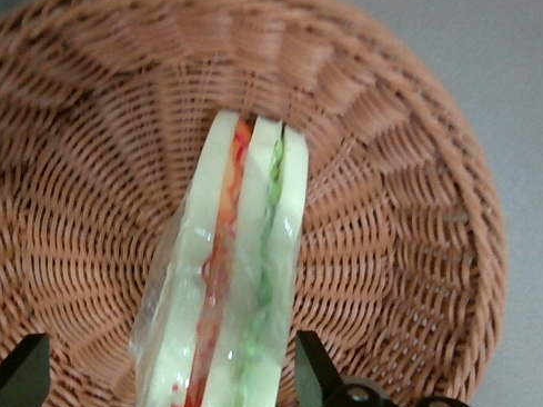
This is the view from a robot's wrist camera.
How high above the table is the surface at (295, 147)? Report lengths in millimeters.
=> about 32mm
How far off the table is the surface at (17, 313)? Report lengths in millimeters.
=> about 18mm
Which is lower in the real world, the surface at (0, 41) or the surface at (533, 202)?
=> the surface at (533, 202)
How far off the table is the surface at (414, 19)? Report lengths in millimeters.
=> about 0mm
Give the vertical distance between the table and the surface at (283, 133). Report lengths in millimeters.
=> about 27mm
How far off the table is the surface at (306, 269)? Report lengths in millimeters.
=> about 18mm
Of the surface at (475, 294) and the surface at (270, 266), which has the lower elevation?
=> the surface at (475, 294)
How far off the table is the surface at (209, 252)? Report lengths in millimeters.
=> about 80mm
